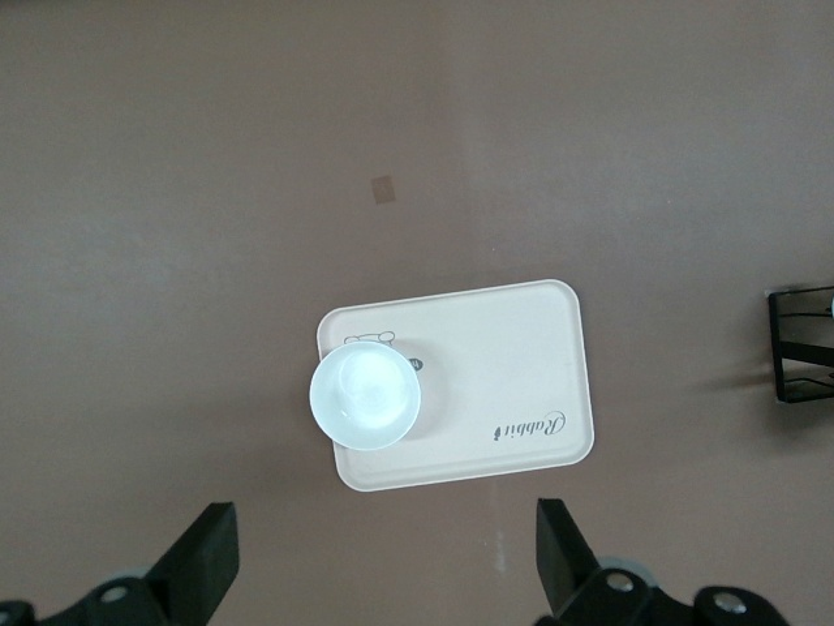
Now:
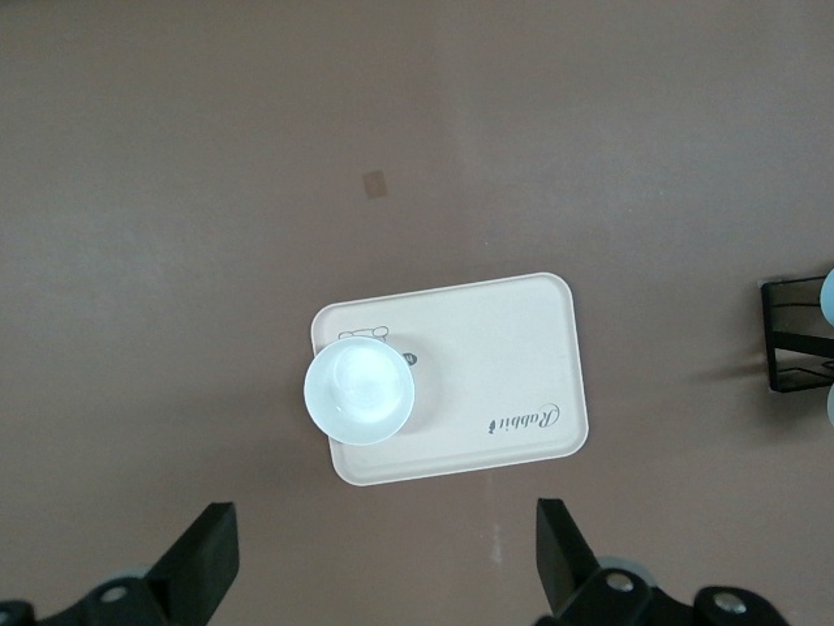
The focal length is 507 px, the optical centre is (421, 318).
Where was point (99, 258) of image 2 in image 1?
[106, 260]
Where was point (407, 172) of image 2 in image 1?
[415, 178]
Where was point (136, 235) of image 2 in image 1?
[143, 237]
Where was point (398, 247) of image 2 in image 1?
[405, 252]
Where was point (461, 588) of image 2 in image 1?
[465, 597]
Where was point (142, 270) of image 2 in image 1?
[149, 272]
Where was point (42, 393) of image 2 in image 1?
[46, 394]
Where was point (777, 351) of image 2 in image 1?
[784, 361]
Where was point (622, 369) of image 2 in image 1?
[628, 377]
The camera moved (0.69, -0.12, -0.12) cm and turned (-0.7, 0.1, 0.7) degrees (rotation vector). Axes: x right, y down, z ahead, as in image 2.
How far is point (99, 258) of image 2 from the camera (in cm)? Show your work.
Match in image 1: (106, 260)
Lens distortion: small
Without the rotation = (106, 260) rotated by (0.7, -0.1, -0.7) degrees = (104, 258)
Shift in x = 104 − 99 = 5 px, too small to triangulate
Depth by eye ≈ 59.2 cm
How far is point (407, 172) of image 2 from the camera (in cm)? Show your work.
Match in image 1: (415, 178)
Lens distortion: small
Without the rotation = (415, 178) rotated by (0.7, -0.1, -0.7) degrees = (412, 171)
Shift in x = 412 − 407 = 5 px, too small to triangulate
Depth by eye ≈ 58.0 cm
